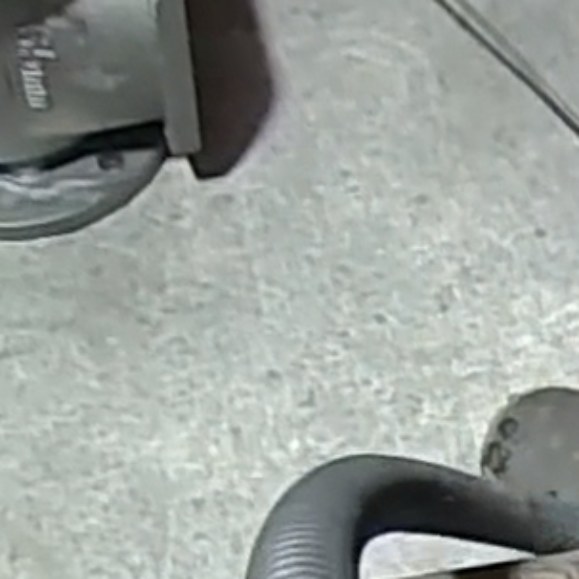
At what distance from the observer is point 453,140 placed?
2.789ft

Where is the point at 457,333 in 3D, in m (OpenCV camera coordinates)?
(0.092, 0.024, 0.767)

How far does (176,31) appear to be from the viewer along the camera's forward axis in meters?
0.746

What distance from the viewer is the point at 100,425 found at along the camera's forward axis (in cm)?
73.9

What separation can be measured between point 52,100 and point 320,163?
0.166 meters

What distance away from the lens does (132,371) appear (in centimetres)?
76.0

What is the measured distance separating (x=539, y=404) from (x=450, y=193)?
17.3 cm

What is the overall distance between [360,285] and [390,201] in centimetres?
6.3

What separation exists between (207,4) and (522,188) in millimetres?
240

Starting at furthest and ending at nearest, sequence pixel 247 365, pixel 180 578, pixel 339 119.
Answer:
pixel 339 119
pixel 247 365
pixel 180 578

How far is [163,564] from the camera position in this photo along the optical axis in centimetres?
68.7

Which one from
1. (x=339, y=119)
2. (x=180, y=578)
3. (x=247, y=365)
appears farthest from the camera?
(x=339, y=119)

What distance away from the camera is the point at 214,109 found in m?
0.842

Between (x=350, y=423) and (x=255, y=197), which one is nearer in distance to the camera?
(x=350, y=423)

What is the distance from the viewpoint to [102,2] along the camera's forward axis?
0.730m

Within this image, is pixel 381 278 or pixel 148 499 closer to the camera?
pixel 148 499

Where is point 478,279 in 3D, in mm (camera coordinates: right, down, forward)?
(106, -5, 789)

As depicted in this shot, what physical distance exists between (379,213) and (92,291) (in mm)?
171

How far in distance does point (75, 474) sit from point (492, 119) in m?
0.335

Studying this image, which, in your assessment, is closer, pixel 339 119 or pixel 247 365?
pixel 247 365

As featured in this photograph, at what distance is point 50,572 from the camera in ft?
2.263

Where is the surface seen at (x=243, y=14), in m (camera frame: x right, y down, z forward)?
(-0.029, -0.176, 0.912)

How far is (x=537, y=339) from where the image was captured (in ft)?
2.506
